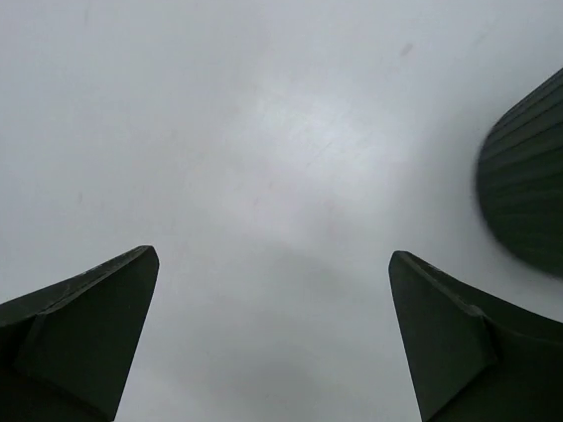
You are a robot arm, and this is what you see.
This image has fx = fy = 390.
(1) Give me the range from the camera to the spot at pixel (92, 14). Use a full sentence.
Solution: The camera sees the spot at pixel (92, 14) at a depth of 44.1 centimetres.
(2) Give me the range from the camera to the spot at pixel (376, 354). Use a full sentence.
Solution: The camera sees the spot at pixel (376, 354) at a depth of 38.9 centimetres.
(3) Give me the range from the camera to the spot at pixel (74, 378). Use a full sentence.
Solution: The camera sees the spot at pixel (74, 378) at a depth of 9.3 centimetres.
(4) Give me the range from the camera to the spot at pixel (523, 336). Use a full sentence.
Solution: The camera sees the spot at pixel (523, 336) at a depth of 6.6 centimetres.
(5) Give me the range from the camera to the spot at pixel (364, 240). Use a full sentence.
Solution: The camera sees the spot at pixel (364, 240) at a depth of 39.7 centimetres.
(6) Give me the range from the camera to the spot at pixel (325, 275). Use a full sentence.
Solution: The camera sees the spot at pixel (325, 275) at a depth of 39.8 centimetres.
